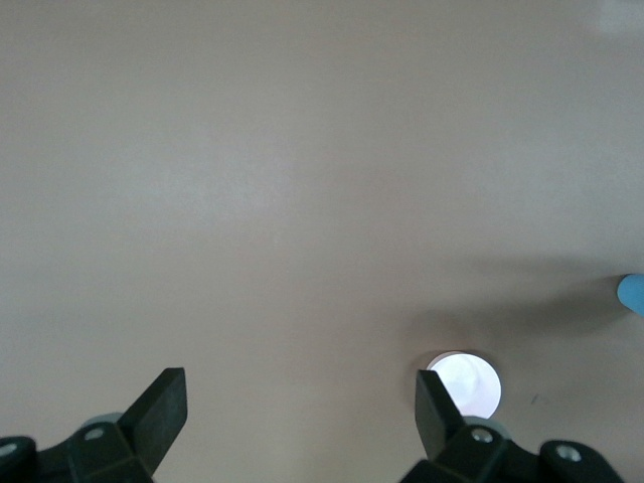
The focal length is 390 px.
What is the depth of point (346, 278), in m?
0.64
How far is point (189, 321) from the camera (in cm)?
65.5
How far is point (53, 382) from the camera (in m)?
0.68
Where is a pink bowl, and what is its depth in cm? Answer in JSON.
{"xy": [468, 382], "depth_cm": 63.4}
